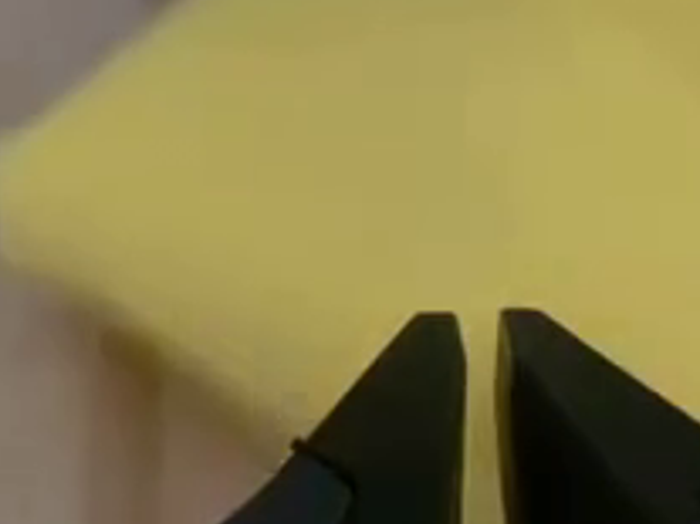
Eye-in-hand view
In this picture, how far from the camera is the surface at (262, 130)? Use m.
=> 0.156 meters
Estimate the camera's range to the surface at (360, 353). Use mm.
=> 132 millimeters
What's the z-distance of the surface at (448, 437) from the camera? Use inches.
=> 3.0 inches
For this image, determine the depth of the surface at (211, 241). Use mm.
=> 143 millimeters
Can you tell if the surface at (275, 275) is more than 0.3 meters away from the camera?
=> Nope
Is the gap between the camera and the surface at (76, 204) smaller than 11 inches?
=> Yep
